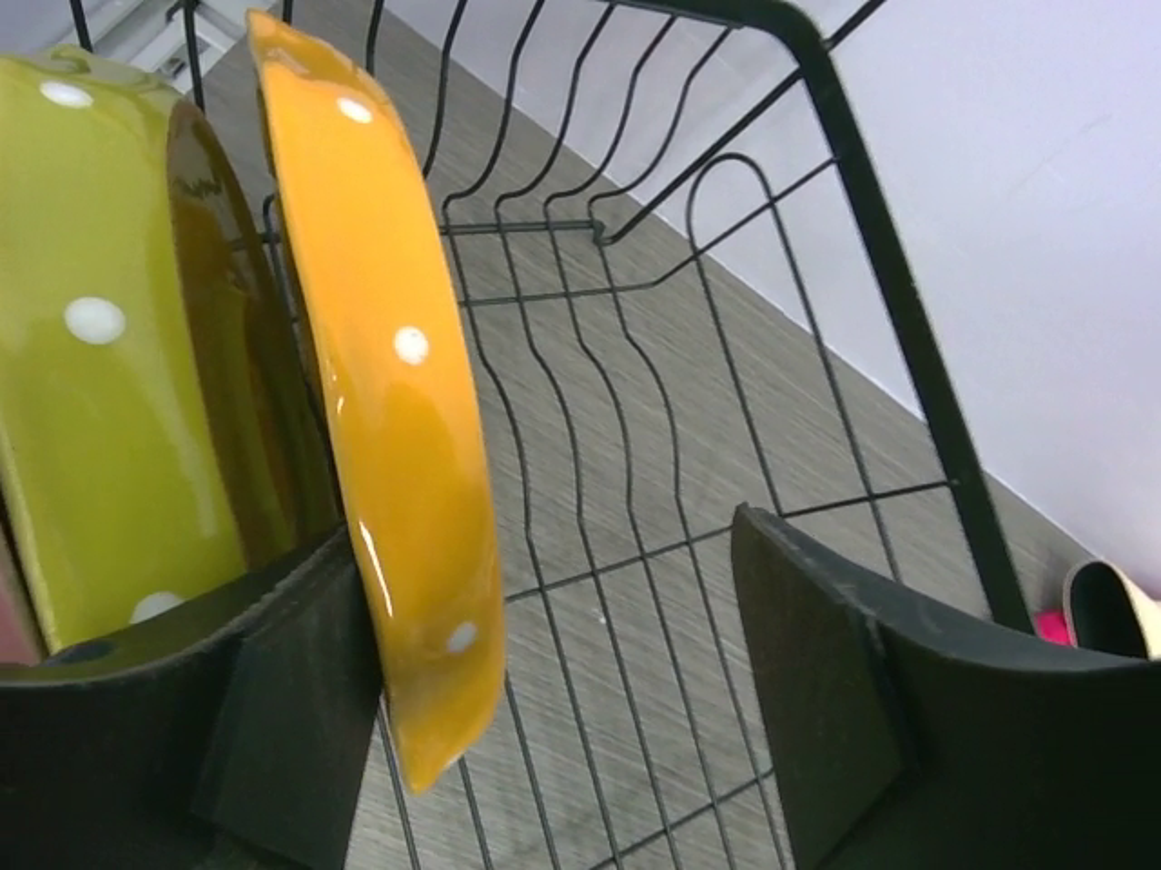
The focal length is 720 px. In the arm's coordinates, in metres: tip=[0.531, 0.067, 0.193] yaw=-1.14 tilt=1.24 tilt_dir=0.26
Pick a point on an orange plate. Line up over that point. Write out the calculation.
Orange plate: pixel (376, 408)
Where the gripper would land: (383, 601)
Gap right in the image ≈ -0.048 m
Gap up in the image ≈ 0.006 m
Image right, in the arm's axes = (cos(yaw), sin(yaw)) = (cos(-1.14), sin(-1.14)) = (0.418, -0.909)
Image up, in the arm's axes = (-sin(yaw), cos(yaw)) = (0.909, 0.418)
Move = gap right × image right + gap up × image up = -0.048 × (0.418, -0.909) + 0.006 × (0.909, 0.418) = (-0.015, 0.046) m
Target = tip + move = (0.531, 0.067) + (-0.015, 0.046) = (0.516, 0.113) m
Length of the move = √((-0.015)² + 0.046²) = 0.048 m
Already lined up (within 0.02 m)? 0.048 ≥ 0.02, so no
